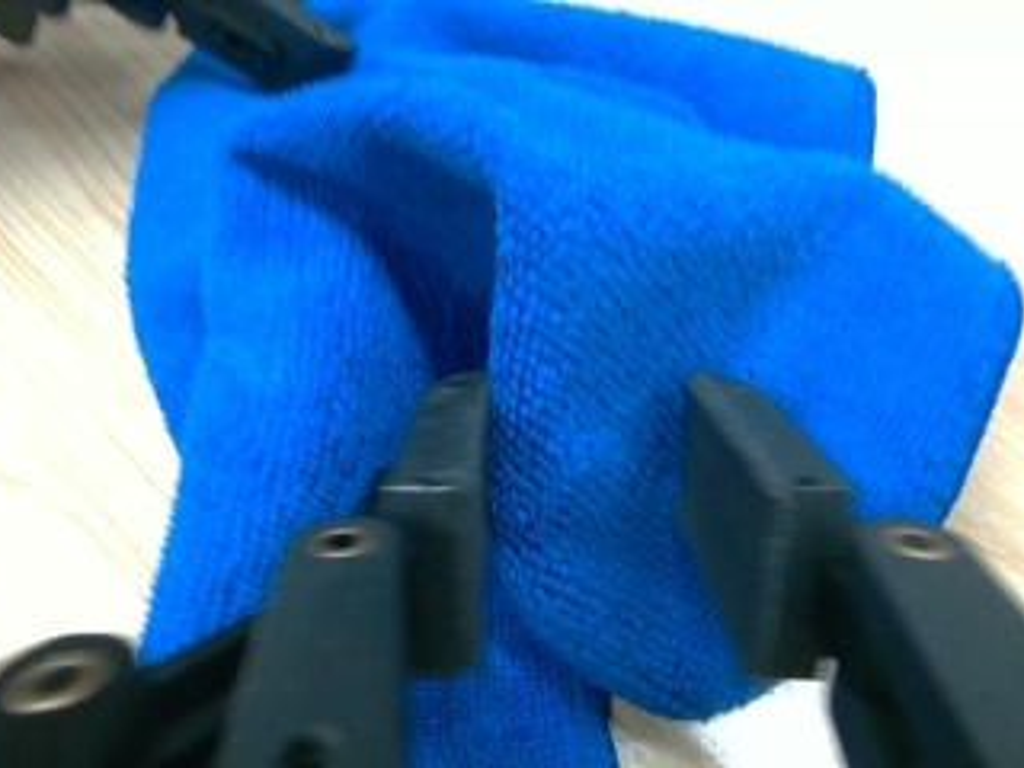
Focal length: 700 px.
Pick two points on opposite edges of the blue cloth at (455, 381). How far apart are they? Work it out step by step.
Actual span: about 16.0 cm
Opposite edges: (152, 376), (997, 392)
Apparent span = sqrt((997 - 152)^2 + (392 - 376)^2) = 845 px
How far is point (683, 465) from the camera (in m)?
0.10
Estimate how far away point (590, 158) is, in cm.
10.2
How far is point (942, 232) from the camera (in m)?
0.12
